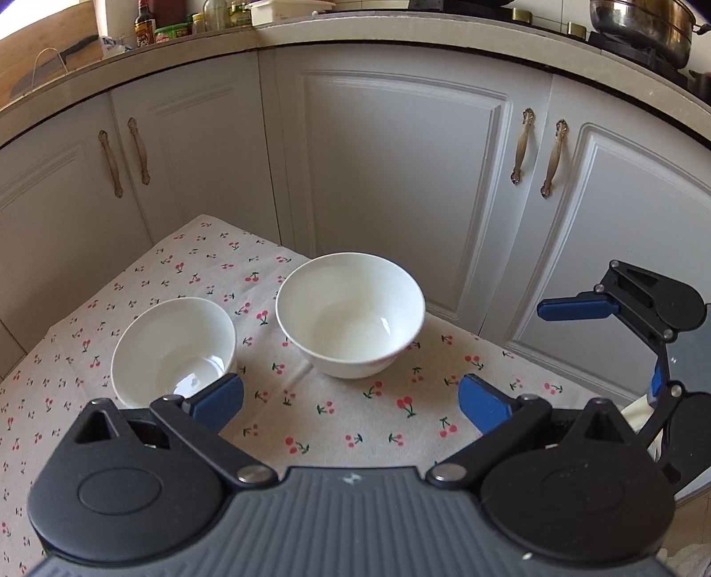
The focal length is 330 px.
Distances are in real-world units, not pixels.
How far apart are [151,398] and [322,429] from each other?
0.15 m

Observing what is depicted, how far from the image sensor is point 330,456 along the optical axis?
0.22 m

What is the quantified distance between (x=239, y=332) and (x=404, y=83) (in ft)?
1.72

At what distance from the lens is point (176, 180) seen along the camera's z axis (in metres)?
0.61

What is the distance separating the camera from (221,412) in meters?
0.12

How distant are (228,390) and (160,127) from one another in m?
0.64

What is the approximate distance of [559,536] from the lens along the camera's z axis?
0.110ft

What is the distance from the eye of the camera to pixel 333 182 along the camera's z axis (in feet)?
2.52

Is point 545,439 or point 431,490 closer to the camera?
point 431,490

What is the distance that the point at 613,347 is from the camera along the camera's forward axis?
56.9cm

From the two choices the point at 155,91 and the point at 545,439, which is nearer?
the point at 545,439

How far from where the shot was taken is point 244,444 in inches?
8.72

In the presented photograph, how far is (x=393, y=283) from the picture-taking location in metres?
0.28

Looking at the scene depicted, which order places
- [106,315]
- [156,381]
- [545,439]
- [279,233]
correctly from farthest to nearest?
[279,233] > [106,315] > [156,381] > [545,439]

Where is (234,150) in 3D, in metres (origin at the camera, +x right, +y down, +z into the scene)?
(-0.285, -0.362, 0.711)

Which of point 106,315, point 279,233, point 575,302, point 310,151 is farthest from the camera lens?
point 279,233

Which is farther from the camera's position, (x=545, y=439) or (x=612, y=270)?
(x=612, y=270)

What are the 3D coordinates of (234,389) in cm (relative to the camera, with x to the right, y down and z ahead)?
(-4.9, 3.7, 12.7)

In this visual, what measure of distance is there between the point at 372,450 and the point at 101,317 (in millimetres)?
333

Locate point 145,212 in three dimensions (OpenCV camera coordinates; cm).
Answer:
(-43.2, -18.2, 57.7)

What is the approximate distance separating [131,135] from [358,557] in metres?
0.69

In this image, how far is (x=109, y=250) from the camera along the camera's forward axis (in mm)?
536

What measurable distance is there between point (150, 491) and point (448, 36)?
1.893 feet
